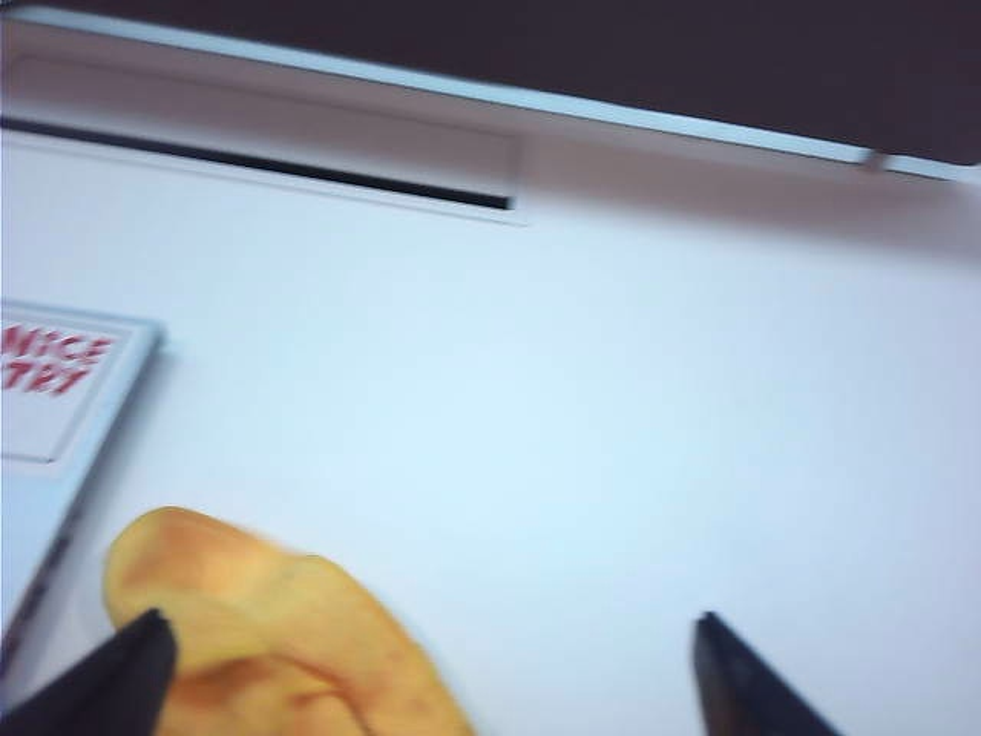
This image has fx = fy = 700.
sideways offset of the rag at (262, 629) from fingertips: Left 2.9 inches
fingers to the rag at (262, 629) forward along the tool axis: 3.7 inches
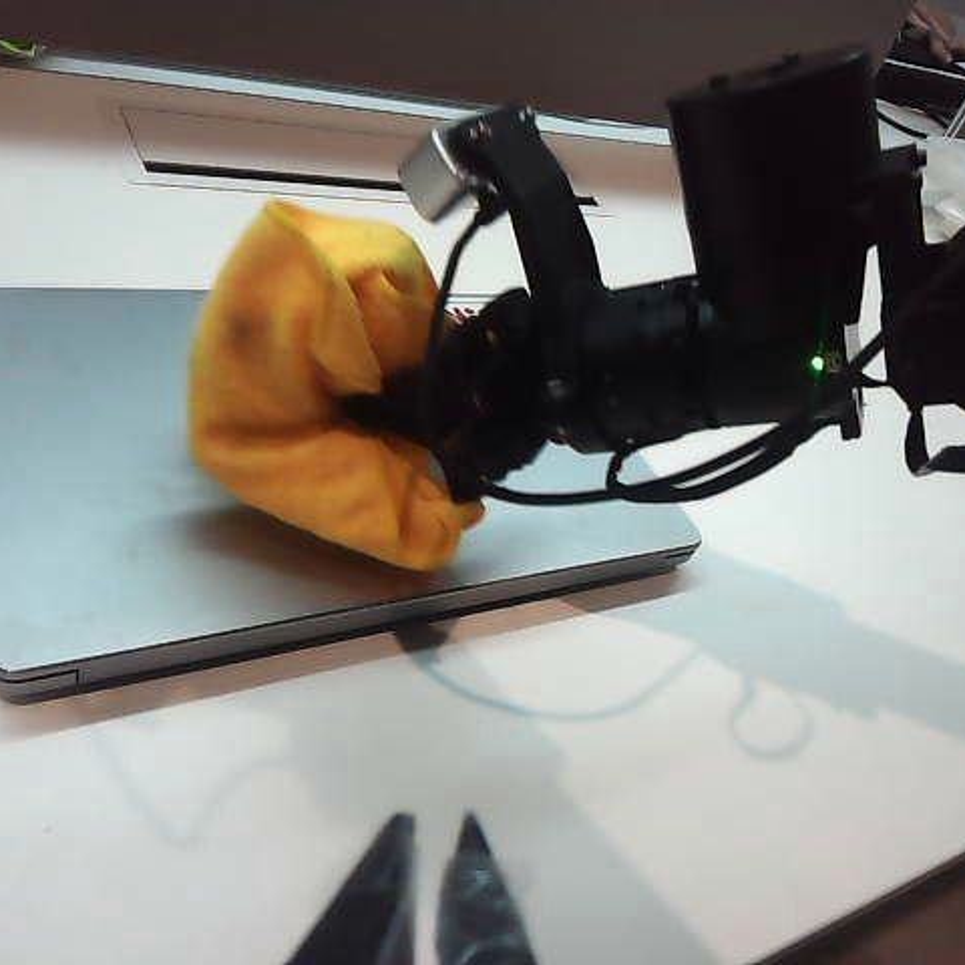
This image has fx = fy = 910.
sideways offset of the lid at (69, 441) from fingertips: Left 7.4 inches
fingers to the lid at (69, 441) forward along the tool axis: 11.2 inches
